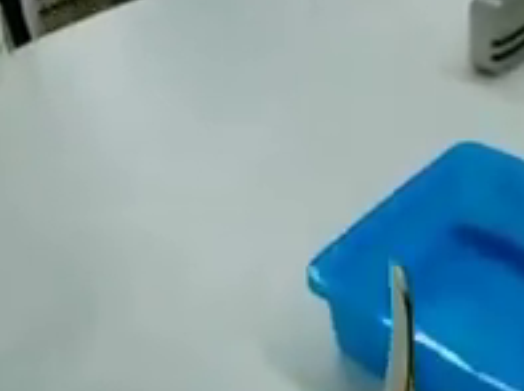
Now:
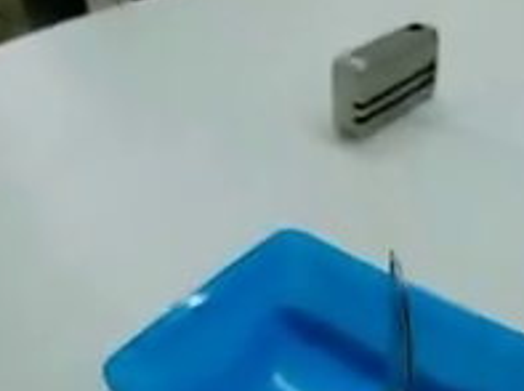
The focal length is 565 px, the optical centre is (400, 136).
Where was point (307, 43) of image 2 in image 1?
out of view
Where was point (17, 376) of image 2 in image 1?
[183, 306]
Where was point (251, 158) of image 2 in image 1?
[395, 96]
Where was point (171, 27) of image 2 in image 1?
out of view
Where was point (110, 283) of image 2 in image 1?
[273, 212]
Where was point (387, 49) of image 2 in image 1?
out of view
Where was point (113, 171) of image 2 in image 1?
[257, 113]
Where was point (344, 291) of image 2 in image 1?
[523, 199]
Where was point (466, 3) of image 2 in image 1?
out of view
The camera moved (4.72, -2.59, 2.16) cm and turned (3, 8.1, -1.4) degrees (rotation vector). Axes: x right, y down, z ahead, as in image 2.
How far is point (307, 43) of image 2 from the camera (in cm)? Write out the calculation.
Match in image 1: out of view, so can't triangulate
Estimated depth ≈ 63.3 cm
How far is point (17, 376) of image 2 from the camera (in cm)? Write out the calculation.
Match in image 1: (183, 306)
Lens distortion: too large to triangulate
Estimated depth ≈ 22.4 cm
